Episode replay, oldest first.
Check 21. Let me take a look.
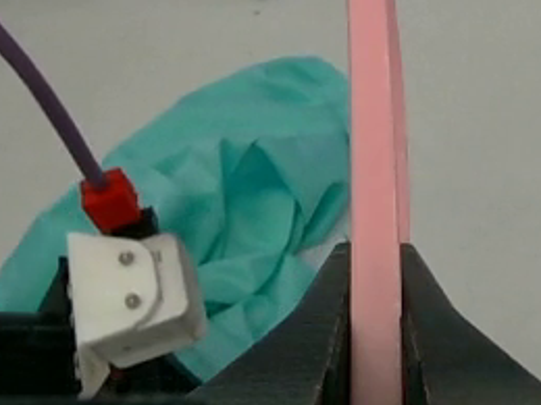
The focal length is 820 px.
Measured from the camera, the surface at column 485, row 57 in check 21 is 0.638 meters away.
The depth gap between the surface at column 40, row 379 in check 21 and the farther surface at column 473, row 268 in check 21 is 0.182 meters.
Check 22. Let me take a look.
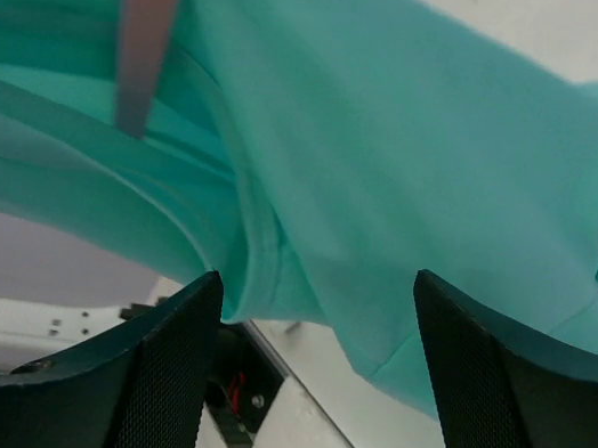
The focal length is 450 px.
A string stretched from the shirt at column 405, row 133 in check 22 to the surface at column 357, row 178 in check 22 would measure 0.024 meters.
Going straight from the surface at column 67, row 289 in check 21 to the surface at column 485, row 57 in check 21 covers 0.396 meters.
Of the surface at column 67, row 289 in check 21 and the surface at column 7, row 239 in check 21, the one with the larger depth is the surface at column 7, row 239 in check 21.
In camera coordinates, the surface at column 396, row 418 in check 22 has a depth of 0.375 meters.
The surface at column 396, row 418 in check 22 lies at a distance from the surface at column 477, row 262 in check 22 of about 0.266 meters.
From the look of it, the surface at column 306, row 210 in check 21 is 0.581 meters from the camera.
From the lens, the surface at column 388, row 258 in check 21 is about 0.111 meters away.
